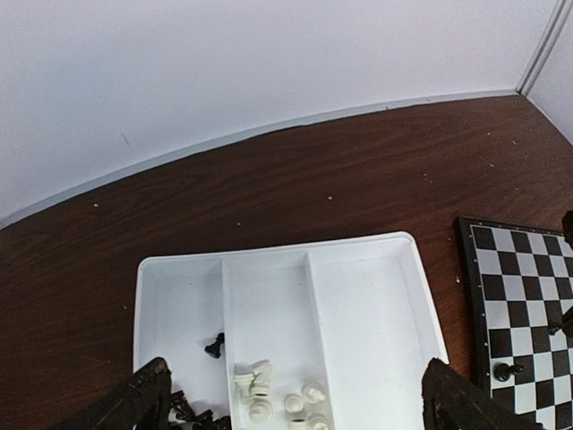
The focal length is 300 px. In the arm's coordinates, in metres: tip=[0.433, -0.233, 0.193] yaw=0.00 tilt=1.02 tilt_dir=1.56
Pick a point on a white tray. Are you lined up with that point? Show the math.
White tray: pixel (338, 313)
Where the gripper would land, going straight down: (292, 394)
Error right in the picture ≈ 0.044 m
Error up in the picture ≈ 0.079 m
Picture right, in the arm's axes = (cos(yaw), sin(yaw)) = (cos(0.00), sin(0.00)) = (1.000, 0.000)
Picture up, in the arm's axes = (-sin(yaw), cos(yaw)) = (0.000, 1.000)
Move = error right × picture right + error up × picture up = 0.044 × (1.000, 0.000) + 0.079 × (0.000, 1.000) = (0.044, 0.079) m
New position = tip + move = (0.433, -0.233) + (0.044, 0.079) = (0.477, -0.154) m
Distance to move = √(0.044² + 0.079²) = 0.090 m
Lined up (within 0.02 m)? 0.090 ≥ 0.02, so no
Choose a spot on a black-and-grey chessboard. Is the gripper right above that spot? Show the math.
Black-and-grey chessboard: pixel (517, 268)
Where the gripper would land, going straight down: (292, 394)
Error right in the picture ≈ 0.268 m
Error up in the picture ≈ 0.114 m
Picture right, in the arm's axes = (cos(yaw), sin(yaw)) = (cos(0.00), sin(0.00)) = (1.000, 0.000)
Picture up, in the arm's axes = (-sin(yaw), cos(yaw)) = (0.000, 1.000)
Move = error right × picture right + error up × picture up = 0.268 × (1.000, 0.000) + 0.114 × (0.000, 1.000) = (0.268, 0.114) m
New position = tip + move = (0.433, -0.233) + (0.268, 0.114) = (0.701, -0.119) m
Distance to move = √(0.268² + 0.114²) = 0.291 m
Lined up (within 0.02 m)? 0.291 ≥ 0.02, so no
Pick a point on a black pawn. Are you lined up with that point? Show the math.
Black pawn: pixel (504, 371)
Where the gripper would land, going straight down: (292, 394)
Error right in the picture ≈ 0.211 m
Error up in the picture ≈ -0.001 m
Picture right, in the arm's axes = (cos(yaw), sin(yaw)) = (cos(0.00), sin(0.00)) = (1.000, 0.000)
Picture up, in the arm's axes = (-sin(yaw), cos(yaw)) = (0.000, 1.000)
Move = error right × picture right + error up × picture up = 0.211 × (1.000, 0.000) + (-0.001) × (0.000, 1.000) = (0.211, -0.001) m
New position = tip + move = (0.433, -0.233) + (0.211, -0.001) = (0.644, -0.234) m
Distance to move = √(0.211² + (-0.001)²) = 0.211 m
Lined up (within 0.02 m)? 0.211 ≥ 0.02, so no
